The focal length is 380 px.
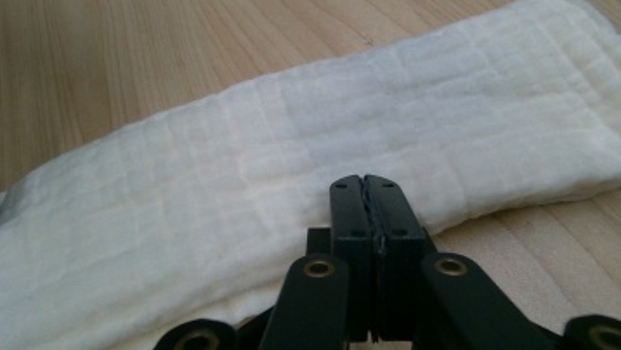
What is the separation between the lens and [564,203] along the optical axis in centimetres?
11.1

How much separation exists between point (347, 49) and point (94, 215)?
0.108 meters

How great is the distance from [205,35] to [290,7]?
3.9cm

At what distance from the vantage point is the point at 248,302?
3.47 inches

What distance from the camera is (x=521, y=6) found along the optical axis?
0.463ft

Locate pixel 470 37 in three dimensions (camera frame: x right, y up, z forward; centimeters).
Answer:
(5.4, 4.6, 12.4)

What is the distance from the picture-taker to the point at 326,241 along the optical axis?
8.1 cm

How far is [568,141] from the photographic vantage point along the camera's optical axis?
0.308 ft

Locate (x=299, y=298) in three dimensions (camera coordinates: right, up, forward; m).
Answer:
(-0.002, -0.020, 0.061)

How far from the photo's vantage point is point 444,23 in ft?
0.499

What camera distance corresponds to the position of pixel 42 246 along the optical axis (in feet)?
0.305

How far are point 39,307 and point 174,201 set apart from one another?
36 mm

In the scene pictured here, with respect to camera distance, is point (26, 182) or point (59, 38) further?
point (59, 38)

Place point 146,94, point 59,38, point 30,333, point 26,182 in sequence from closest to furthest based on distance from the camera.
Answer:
point 30,333 → point 26,182 → point 146,94 → point 59,38

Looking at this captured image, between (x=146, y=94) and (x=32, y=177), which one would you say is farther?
(x=146, y=94)

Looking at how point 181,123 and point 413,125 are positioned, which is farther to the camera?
point 181,123

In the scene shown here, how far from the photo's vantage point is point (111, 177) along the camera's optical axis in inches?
4.22

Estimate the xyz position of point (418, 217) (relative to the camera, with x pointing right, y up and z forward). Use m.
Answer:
(0.026, -0.010, 0.090)

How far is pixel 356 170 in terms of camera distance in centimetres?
9.8

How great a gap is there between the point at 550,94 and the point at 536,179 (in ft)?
0.082

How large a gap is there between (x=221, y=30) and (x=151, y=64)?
33mm

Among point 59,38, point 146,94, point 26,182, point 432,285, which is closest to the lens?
point 432,285

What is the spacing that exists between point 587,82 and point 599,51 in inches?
0.52
